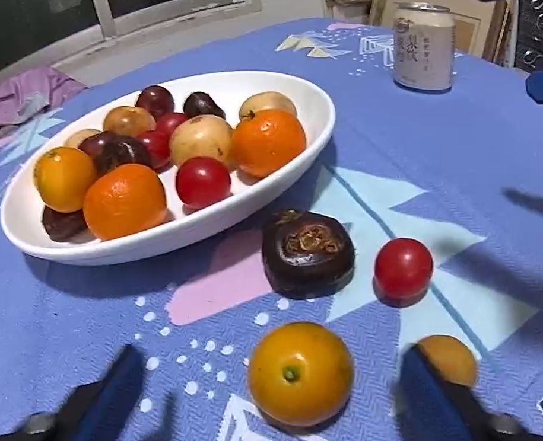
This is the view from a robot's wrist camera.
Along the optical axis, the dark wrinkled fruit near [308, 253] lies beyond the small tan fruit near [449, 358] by 5.3 cm.
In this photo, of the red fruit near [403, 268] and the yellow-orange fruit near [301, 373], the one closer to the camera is the yellow-orange fruit.
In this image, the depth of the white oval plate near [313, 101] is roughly 27.1 cm.
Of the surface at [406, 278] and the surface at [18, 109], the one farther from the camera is the surface at [18, 109].
